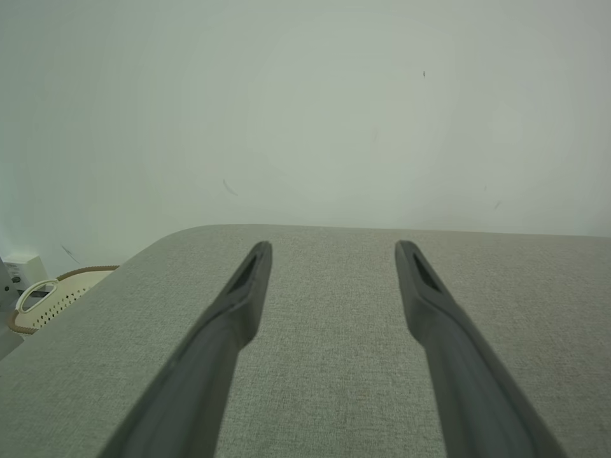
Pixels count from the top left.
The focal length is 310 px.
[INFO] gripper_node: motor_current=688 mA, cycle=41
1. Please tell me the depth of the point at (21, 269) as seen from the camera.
747 millimetres
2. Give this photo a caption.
A gripper's two dark fingers reach over a bare grey fabric surface in front of a pale wall.
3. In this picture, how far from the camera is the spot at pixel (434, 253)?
381 millimetres
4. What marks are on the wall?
A few small dark scuffs
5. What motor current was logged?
The logged motor current was 688 mA.
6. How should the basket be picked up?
Grip it by its rim or handle
